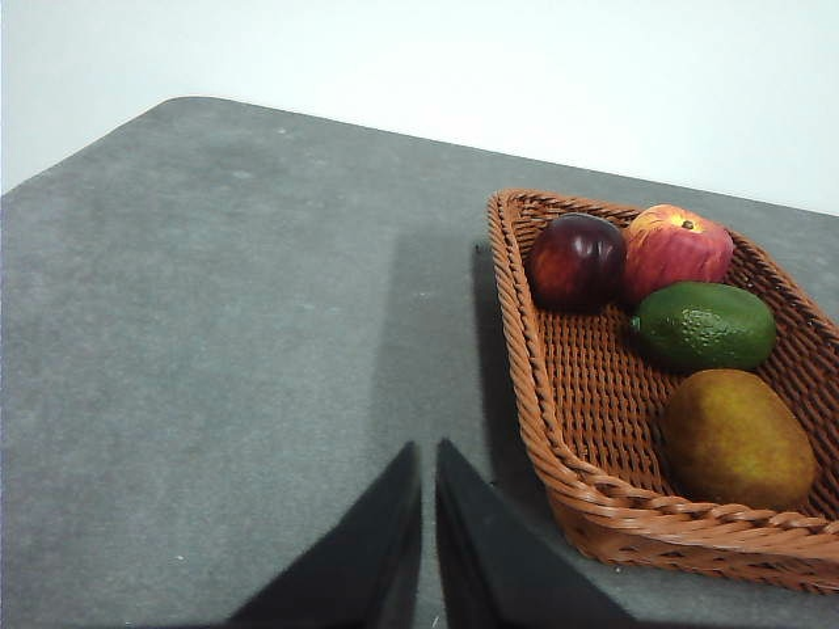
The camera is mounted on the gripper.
Input: How far must the jaws travel forward to reach the level of the dark purple fruit @ (574, 260)? In m, please. Answer in a sentence.
Output: The forward distance from the fingertips along the gripper's axis to the dark purple fruit @ (574, 260) is 0.251 m.
Input: vertical offset, wrist-cam image, gripper line to the brown wicker basket @ (616, 506)
In m, please. Answer in a sentence.
Output: From the hand camera's perspective, the brown wicker basket @ (616, 506) is offset from the gripper centerline by 0.058 m down.
Input: Does the green fruit @ (702, 324) sit on the left-hand side of the gripper in this picture? Answer yes or no.
Output: no
Input: Find the left/right offset of the red apple @ (674, 249) relative to the tips of the gripper. In m, please. Answer in a sentence.
Output: The lateral move that lines the hand up with the red apple @ (674, 249) is 0.152 m right.
Input: Is the golden oval fruit @ (738, 437) to the gripper's left or to its right? Answer in a sentence.
Output: The golden oval fruit @ (738, 437) is positioned to the gripper's right.
Input: From the fingertips, how far forward (along the gripper axis) is the golden oval fruit @ (738, 437)? In m, please. Answer in a sentence.
Output: The forward offset of the golden oval fruit @ (738, 437) from the gripper's fingertips along the gripper's axis is 0.113 m.
Input: am i left of the dark purple fruit @ (574, 260)
Answer yes or no.
Output: yes
